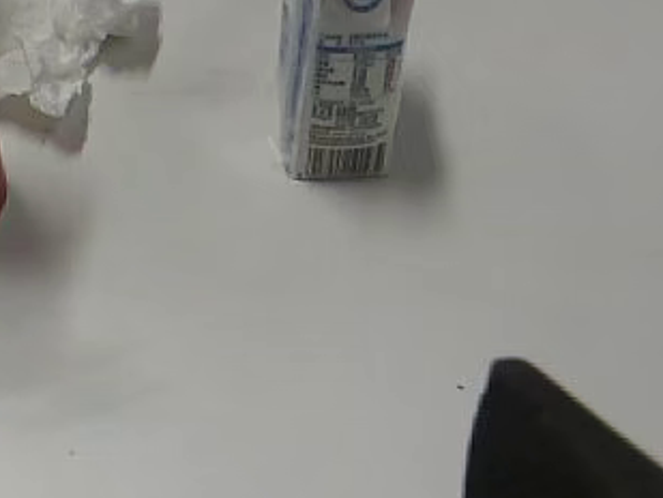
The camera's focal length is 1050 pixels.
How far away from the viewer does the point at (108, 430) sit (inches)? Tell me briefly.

The camera is 13.6 inches from the point at (108, 430).

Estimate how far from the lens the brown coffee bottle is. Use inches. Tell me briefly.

I don't see a brown coffee bottle.

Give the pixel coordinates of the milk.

(346, 24)

